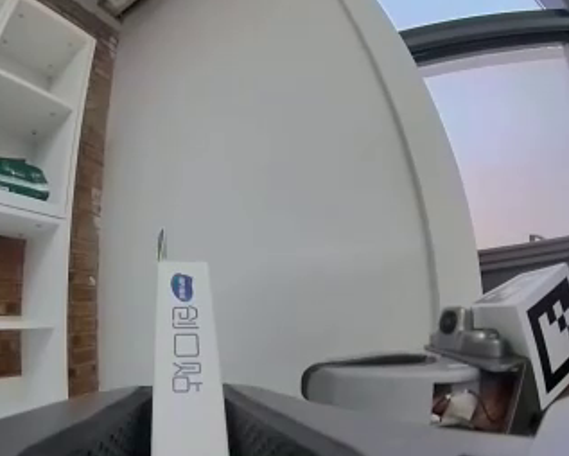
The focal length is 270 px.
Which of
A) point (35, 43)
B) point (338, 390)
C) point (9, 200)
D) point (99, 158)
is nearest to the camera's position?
point (338, 390)

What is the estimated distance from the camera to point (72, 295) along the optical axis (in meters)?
0.751

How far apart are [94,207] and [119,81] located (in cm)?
69.2

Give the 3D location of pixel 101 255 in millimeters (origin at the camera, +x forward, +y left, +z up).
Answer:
(892, 707, -107)

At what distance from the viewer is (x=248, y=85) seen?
82.0 cm

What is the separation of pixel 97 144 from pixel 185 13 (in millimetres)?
744

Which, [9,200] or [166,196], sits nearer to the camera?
[9,200]

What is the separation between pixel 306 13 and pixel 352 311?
2.959 ft

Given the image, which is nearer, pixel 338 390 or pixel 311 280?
pixel 338 390

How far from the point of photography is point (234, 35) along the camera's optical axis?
889mm

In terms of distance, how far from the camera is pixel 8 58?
1.737ft

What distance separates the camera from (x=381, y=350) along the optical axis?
22.53 inches

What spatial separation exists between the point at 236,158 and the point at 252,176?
3.30 inches

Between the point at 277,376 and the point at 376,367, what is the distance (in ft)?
1.771

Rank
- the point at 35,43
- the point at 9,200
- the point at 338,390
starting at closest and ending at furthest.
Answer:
the point at 338,390 → the point at 9,200 → the point at 35,43

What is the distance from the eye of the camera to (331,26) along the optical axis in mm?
772

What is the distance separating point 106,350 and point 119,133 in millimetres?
929

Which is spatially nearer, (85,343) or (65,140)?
(65,140)

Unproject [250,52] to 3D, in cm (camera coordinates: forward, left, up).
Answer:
(84.5, 7.8, 58.9)

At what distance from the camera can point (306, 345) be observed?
61.7 centimetres

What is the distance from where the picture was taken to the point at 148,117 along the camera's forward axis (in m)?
0.951

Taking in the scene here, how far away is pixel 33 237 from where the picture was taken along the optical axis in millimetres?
536

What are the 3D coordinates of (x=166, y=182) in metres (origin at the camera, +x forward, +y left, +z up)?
(0.849, 0.388, 0.162)
